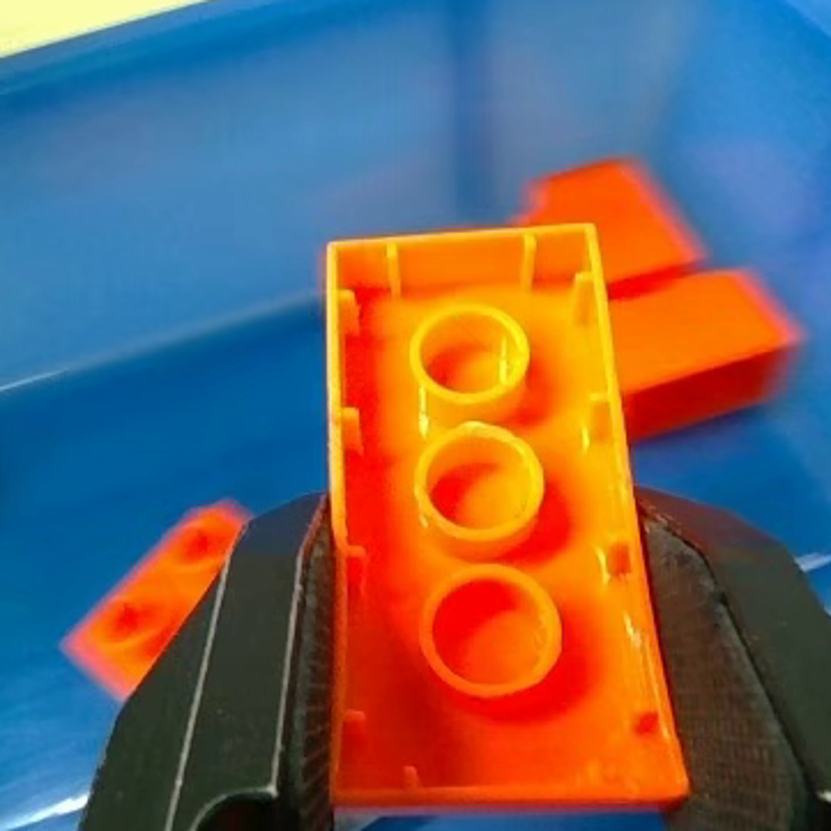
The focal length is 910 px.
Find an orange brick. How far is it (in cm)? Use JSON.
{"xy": [496, 636], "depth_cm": 8.6}
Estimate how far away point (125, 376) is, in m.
0.180
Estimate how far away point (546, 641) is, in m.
0.082
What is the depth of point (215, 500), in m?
0.161
